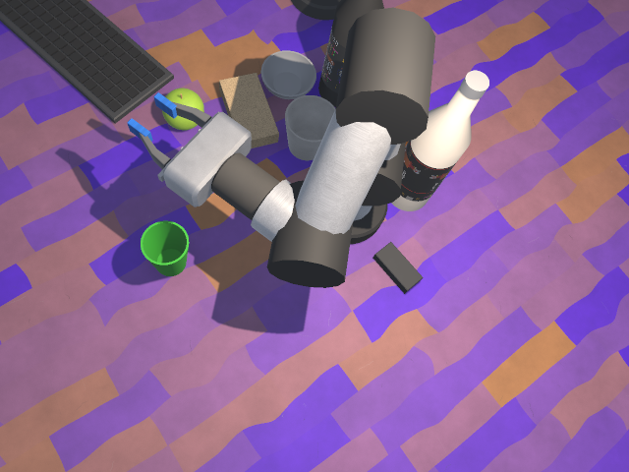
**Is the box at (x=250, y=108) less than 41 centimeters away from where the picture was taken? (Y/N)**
N

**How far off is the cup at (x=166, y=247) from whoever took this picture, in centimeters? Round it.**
approximately 86 centimeters

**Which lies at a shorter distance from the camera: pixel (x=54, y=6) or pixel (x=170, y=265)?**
pixel (x=170, y=265)

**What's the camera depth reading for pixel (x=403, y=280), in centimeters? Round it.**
approximately 88 centimeters

